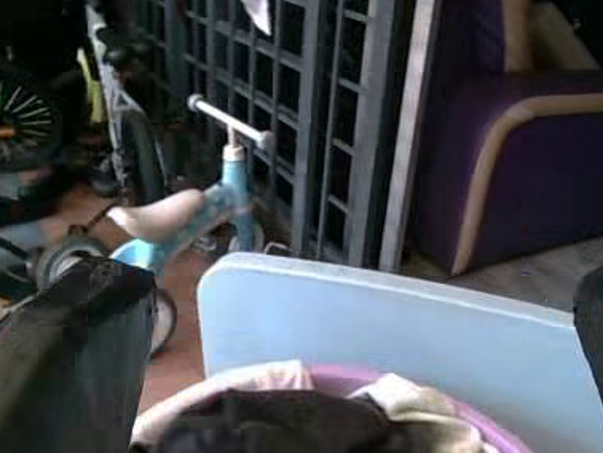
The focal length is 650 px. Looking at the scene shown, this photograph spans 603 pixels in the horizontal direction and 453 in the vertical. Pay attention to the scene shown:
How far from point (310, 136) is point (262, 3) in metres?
0.314

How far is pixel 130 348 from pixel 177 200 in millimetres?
1332

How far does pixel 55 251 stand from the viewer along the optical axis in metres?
1.398

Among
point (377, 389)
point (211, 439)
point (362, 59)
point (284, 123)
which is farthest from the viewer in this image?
point (284, 123)

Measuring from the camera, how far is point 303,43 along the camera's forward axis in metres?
1.383

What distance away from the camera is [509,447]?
423mm

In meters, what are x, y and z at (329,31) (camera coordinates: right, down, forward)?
(0.055, -0.383, 1.280)

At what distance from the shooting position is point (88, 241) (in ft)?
4.696

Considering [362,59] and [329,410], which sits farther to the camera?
[362,59]

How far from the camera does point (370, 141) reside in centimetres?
125.9

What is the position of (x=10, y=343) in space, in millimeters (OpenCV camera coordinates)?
(-31, 12, 69)

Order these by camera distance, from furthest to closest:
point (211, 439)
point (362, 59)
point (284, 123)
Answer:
point (284, 123) → point (362, 59) → point (211, 439)

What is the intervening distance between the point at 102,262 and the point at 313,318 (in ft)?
1.389

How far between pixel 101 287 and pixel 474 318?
1.417 ft

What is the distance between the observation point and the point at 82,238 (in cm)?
143.0

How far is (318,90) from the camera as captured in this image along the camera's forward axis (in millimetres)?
1326

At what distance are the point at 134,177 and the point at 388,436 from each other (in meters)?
1.307

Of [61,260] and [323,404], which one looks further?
[61,260]

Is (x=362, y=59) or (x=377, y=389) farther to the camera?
(x=362, y=59)

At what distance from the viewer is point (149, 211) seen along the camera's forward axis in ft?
4.419

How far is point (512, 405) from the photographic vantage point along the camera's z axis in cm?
48.7

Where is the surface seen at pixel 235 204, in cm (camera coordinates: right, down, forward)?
(-14.9, -4.9, 147.1)

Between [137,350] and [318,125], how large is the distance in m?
1.292
